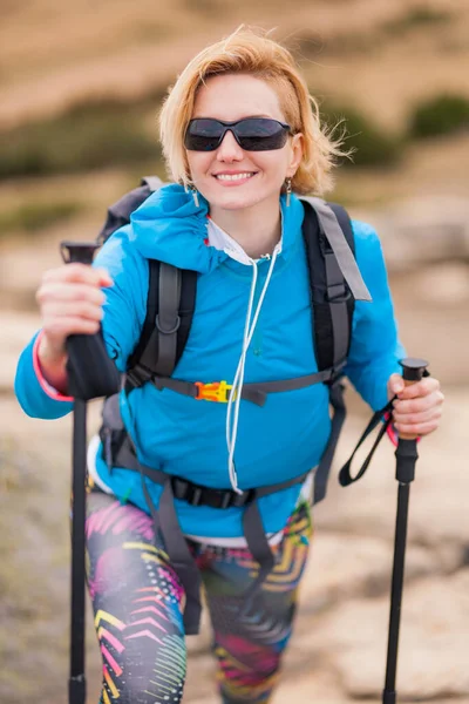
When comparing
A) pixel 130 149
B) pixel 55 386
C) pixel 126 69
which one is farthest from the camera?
pixel 126 69

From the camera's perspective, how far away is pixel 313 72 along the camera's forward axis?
77.6ft

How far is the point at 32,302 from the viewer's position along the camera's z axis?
34.6 ft

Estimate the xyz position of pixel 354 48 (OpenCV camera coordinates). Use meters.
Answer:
(3.17, -8.00, 25.61)

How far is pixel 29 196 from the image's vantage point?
17375 mm

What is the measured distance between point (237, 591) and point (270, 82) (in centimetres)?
149

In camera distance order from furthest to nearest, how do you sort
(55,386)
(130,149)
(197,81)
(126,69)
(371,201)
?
(126,69)
(130,149)
(371,201)
(197,81)
(55,386)

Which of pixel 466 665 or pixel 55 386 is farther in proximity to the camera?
pixel 466 665

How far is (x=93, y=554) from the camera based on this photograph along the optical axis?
8.54 ft

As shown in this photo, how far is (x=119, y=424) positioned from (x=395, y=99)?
21.0m

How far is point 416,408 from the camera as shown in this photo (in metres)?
2.52

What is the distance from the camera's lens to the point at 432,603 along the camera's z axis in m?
4.53

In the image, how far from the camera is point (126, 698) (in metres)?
2.31

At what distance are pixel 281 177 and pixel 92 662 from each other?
2.36 meters

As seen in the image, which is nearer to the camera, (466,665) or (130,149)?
(466,665)

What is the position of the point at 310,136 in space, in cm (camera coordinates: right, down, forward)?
(20, -58, 262)

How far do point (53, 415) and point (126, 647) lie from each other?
61cm

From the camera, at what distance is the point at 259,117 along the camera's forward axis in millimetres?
2414

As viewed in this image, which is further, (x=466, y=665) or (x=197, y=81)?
(x=466, y=665)

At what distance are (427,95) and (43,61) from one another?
889 centimetres

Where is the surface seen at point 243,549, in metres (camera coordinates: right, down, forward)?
(0.03, 0.58, 2.85)

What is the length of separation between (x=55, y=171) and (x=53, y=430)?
47.9 ft

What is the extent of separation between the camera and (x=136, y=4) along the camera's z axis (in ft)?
80.7
